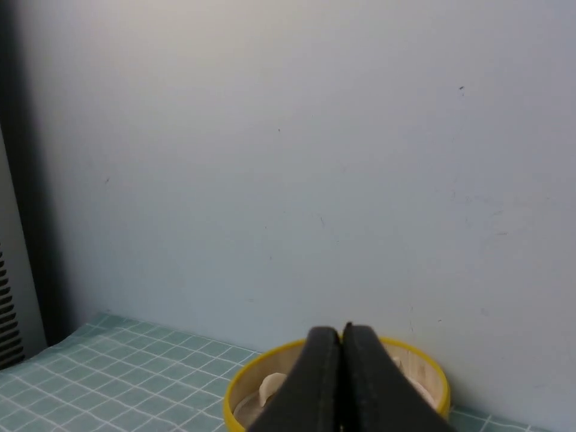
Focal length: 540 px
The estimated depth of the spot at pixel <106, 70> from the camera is ninety-six centimetres.
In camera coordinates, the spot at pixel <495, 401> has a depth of sixty-five centimetres.
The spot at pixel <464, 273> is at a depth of sixty-four centimetres.
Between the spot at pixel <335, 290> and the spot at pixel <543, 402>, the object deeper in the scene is the spot at pixel <335, 290>.
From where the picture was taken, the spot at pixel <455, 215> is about sixty-three centimetres away.
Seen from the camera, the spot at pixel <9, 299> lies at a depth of one hundred nine centimetres.
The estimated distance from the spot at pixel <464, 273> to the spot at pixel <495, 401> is seventeen centimetres.
